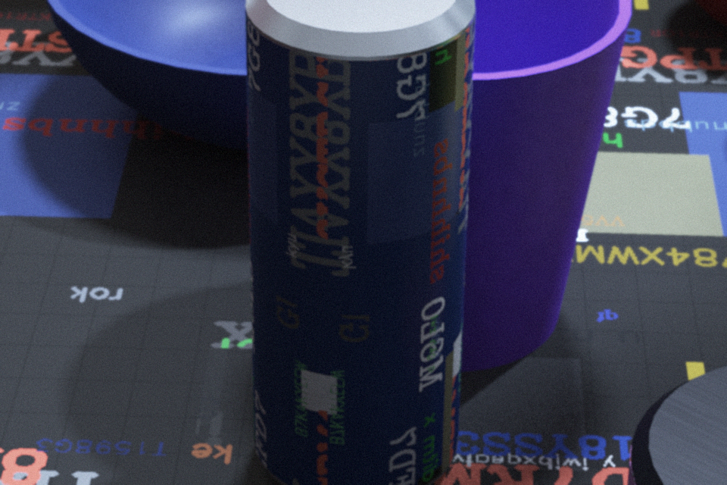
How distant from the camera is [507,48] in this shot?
2.084 ft

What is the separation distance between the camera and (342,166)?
507 millimetres

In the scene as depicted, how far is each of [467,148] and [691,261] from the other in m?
0.157

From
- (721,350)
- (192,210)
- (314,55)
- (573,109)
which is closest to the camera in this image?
(314,55)

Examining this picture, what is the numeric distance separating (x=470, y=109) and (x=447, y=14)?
0.100 feet

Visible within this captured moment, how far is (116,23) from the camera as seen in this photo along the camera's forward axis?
2.462 ft

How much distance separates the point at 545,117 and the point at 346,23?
0.283 ft

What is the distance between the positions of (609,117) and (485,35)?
11.3 cm

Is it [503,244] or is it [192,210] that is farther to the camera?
[192,210]

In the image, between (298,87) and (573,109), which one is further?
(573,109)

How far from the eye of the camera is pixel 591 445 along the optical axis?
23.13 inches

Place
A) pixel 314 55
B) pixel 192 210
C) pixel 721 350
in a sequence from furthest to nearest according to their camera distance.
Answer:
pixel 192 210, pixel 721 350, pixel 314 55

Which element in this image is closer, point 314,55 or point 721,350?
point 314,55

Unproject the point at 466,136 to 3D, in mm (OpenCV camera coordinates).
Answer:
(24, -25, 524)

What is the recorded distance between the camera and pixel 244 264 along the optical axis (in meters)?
0.660

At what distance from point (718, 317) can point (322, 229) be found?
0.166 meters

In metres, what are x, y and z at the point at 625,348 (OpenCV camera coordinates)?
(0.074, 0.030, 0.625)

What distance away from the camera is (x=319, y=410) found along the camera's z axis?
1.791 feet

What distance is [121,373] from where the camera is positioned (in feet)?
2.009

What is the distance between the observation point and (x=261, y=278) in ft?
1.771

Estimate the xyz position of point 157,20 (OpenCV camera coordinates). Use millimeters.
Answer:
(-71, -76, 765)

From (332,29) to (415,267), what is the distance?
0.065 metres

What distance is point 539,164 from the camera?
575 millimetres
